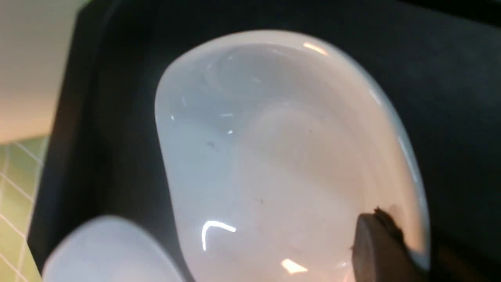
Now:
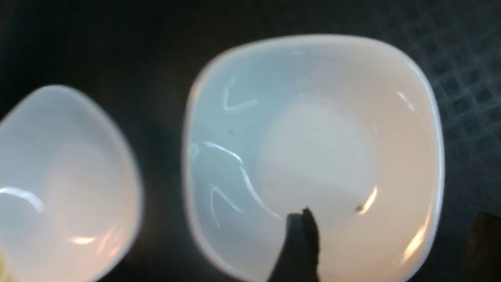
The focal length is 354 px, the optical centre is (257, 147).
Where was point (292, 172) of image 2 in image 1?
out of view
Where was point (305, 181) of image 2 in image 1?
out of view
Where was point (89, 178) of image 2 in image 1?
out of view
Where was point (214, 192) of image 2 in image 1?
out of view
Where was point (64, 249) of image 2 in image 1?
out of view
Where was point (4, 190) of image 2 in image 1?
out of view
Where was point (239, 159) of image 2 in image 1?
out of view
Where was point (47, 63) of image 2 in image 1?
[114, 165]
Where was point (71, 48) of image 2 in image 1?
[138, 156]
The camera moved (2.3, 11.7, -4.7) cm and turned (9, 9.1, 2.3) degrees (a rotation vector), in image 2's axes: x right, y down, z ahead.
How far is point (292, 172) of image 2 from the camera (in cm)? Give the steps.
Same point in image 1: out of view, so can't triangulate
Estimated depth ≈ 19.7 cm
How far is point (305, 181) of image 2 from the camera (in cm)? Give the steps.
Same point in image 1: out of view, so can't triangulate
Estimated depth ≈ 19.5 cm
